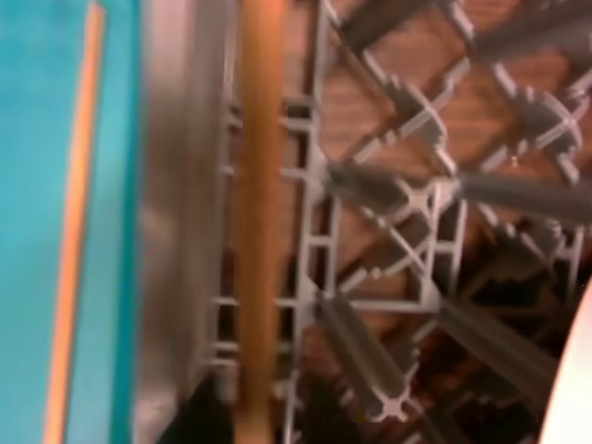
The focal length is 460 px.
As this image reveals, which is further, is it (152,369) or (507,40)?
(152,369)

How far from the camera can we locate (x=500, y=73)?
7.33 inches

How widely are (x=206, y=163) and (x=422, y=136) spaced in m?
0.085

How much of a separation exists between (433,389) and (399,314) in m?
0.042

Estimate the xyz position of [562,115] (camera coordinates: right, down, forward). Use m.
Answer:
(0.097, -0.039, 0.175)

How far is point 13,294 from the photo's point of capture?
185mm

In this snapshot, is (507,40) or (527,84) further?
(527,84)

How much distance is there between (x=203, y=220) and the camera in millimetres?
182

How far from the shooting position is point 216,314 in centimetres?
18.6

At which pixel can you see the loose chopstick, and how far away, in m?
(74,224), 0.182 m

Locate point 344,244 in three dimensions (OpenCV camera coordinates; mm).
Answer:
(20, 10, 196)

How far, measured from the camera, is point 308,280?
18.8 cm

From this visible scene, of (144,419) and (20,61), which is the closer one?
(20,61)

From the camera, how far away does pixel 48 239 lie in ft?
0.600

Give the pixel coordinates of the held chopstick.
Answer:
[259, 212]

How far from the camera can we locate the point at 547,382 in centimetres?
13.5

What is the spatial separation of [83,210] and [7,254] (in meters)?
0.038

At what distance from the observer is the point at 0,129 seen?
0.174 meters

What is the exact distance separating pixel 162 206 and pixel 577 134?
0.532 ft
